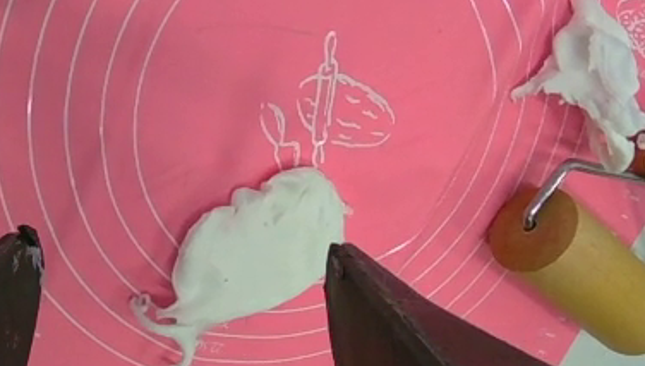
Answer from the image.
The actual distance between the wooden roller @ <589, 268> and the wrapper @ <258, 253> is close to 135 mm.
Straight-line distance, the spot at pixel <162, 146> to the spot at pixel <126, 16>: 48 mm.
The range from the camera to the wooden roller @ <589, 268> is 319 mm.
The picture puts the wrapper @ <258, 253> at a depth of 285 mm.
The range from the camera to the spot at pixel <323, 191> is 289 mm.
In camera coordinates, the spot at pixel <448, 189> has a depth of 323 mm.
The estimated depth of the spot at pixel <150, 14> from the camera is 238 mm.
